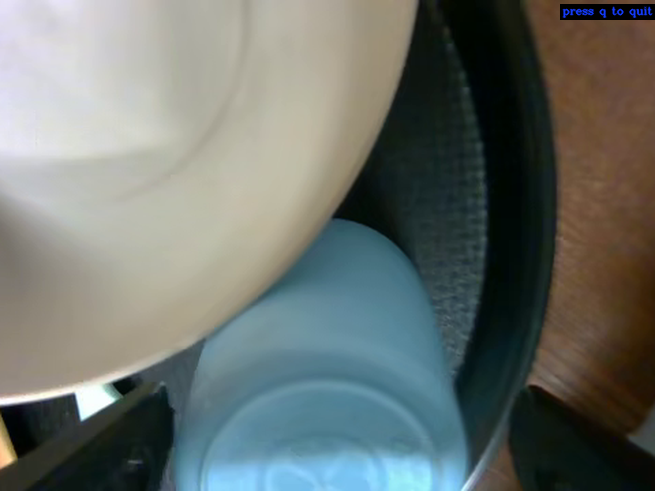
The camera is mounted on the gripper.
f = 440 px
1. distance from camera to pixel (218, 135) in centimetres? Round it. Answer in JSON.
{"answer_cm": 14}
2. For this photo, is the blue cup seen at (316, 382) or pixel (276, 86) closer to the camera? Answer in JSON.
{"answer": "blue cup seen at (316, 382)"}
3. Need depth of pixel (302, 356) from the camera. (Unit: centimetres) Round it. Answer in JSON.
{"answer_cm": 8}
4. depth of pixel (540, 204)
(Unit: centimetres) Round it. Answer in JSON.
{"answer_cm": 14}
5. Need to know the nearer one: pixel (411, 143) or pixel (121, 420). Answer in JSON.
{"answer": "pixel (121, 420)"}
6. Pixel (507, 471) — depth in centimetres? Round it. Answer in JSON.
{"answer_cm": 18}
